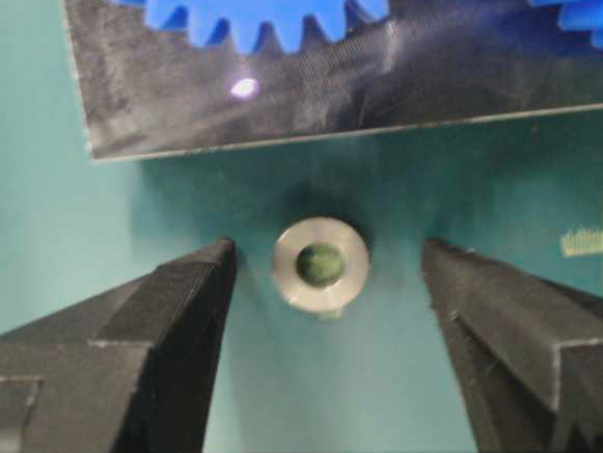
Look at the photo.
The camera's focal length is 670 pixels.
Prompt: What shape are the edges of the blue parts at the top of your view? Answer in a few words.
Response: Toothed, like gears

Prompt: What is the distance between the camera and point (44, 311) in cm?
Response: 18

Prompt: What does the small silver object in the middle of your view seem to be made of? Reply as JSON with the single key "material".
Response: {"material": "metal"}

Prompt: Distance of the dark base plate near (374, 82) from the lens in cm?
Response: 14

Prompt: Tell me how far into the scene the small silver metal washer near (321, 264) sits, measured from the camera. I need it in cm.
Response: 17

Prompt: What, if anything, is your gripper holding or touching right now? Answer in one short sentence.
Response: My gripper isn't holding anything; its fingers are open on either side of a small silver ring.

